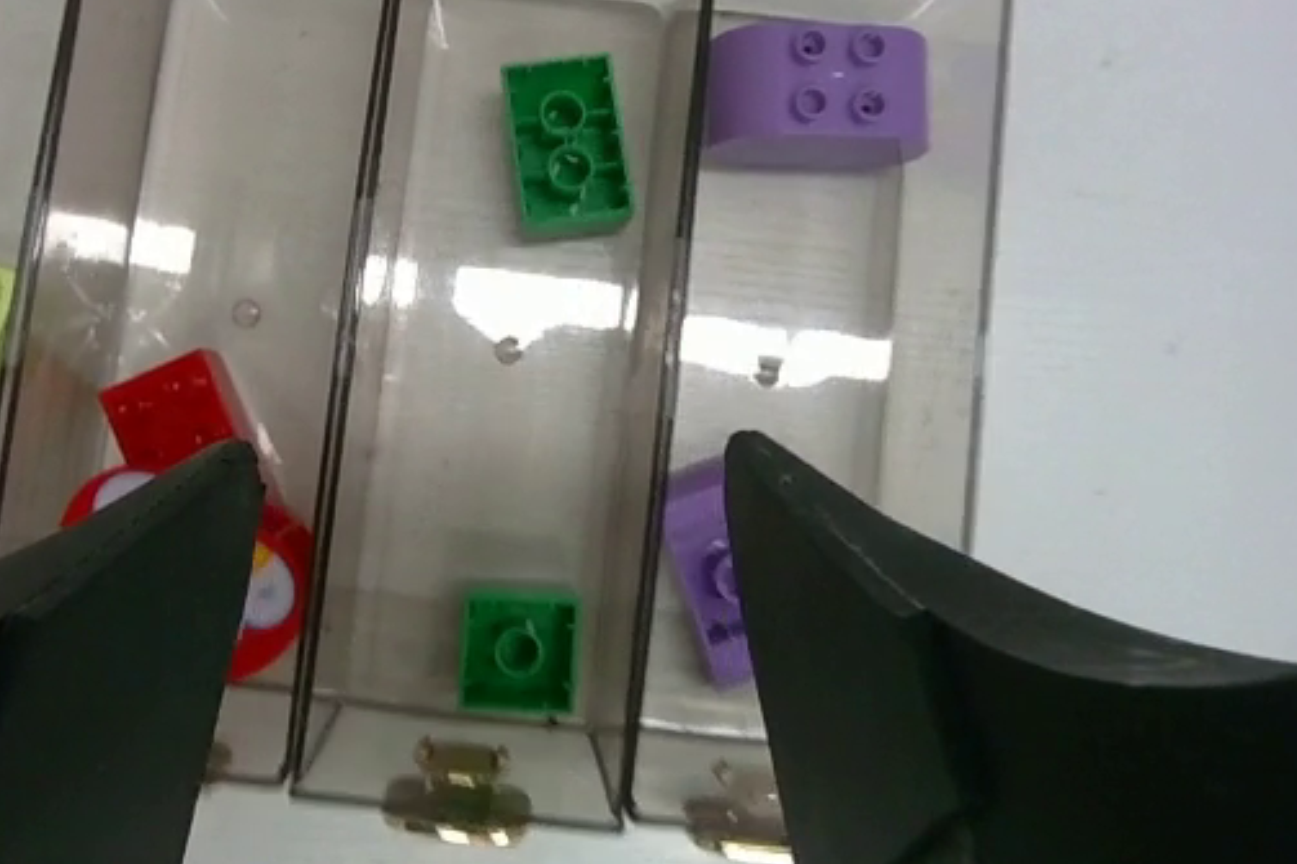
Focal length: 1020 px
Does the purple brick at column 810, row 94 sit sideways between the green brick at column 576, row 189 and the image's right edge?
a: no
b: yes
b: yes

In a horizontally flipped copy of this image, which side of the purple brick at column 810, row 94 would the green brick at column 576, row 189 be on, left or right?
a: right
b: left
a: right

